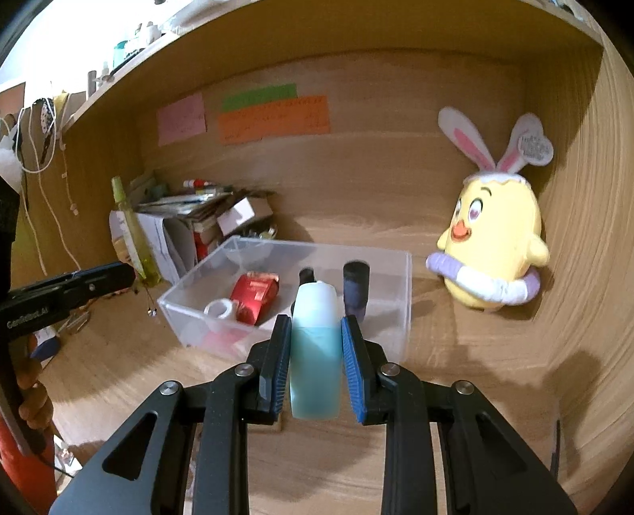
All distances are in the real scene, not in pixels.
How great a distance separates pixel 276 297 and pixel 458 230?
0.263m

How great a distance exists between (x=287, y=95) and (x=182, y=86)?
20.9 centimetres

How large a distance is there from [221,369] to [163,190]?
0.432 metres

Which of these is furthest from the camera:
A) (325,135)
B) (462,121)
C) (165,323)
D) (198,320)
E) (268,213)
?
(268,213)

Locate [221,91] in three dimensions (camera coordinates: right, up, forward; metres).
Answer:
(-0.173, 0.306, 0.353)

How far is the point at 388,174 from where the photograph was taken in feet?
1.192

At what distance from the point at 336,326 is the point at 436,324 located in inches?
8.65

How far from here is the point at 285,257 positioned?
0.346 m

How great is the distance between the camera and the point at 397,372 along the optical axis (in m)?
0.076

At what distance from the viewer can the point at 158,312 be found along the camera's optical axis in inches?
13.17

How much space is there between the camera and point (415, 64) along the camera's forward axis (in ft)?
0.850

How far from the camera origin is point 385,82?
0.951 ft

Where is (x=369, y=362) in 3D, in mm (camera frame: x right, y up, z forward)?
(19, -37, 82)

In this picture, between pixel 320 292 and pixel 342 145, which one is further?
pixel 342 145

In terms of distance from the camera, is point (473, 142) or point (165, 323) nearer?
point (473, 142)

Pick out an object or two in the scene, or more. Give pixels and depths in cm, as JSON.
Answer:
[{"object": "red packet", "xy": [255, 294], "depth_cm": 32.0}, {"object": "yellow bunny plush", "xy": [492, 252], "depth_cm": 22.2}, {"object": "white tape roll", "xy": [222, 308], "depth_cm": 29.2}, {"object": "white cap", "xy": [316, 306], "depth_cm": 11.7}, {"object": "dark cylinder", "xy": [355, 286], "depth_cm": 23.3}]

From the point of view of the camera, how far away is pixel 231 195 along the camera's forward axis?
38.8 cm

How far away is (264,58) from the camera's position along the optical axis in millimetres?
274
